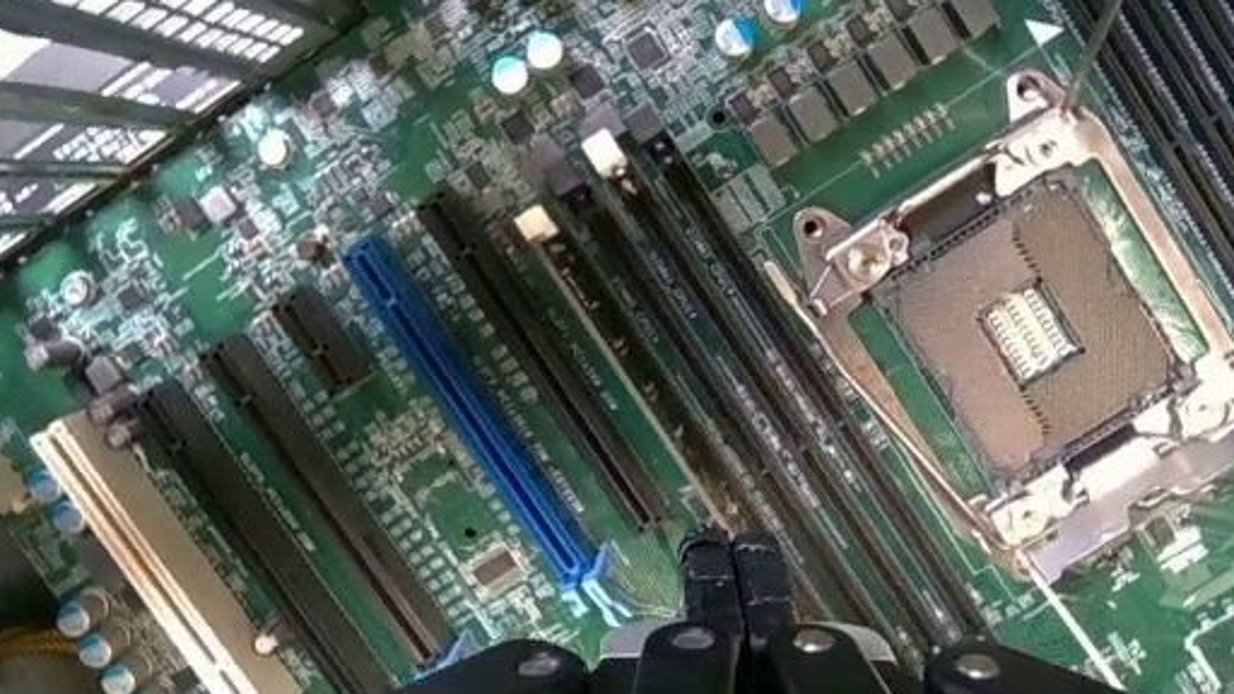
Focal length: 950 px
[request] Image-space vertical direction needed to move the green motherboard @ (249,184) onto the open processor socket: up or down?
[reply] down
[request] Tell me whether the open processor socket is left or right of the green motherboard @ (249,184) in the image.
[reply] right
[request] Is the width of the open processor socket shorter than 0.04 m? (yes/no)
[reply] No
